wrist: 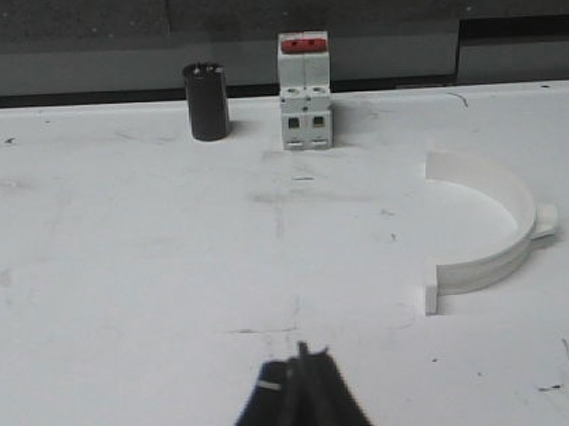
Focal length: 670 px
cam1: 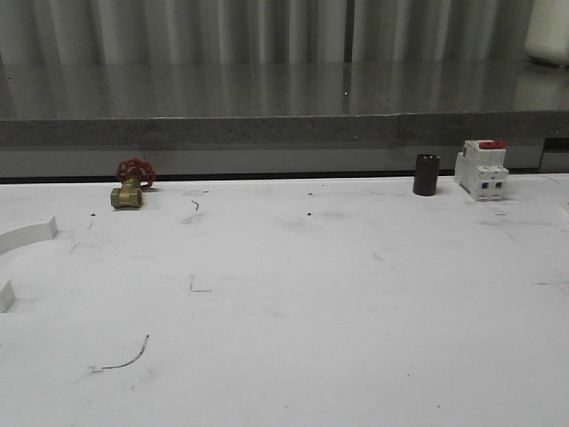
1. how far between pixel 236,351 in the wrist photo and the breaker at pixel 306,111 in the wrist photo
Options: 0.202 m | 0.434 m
0.202 m
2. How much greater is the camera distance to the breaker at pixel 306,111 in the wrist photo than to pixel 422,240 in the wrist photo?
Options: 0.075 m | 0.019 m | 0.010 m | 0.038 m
0.075 m
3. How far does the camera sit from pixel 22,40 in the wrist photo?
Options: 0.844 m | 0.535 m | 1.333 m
0.535 m
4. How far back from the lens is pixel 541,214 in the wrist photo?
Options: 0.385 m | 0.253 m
0.385 m
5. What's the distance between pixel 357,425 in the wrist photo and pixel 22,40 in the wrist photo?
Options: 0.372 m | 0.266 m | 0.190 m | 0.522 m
0.522 m
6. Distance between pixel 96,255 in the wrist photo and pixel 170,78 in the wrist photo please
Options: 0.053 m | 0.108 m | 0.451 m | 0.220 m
0.220 m
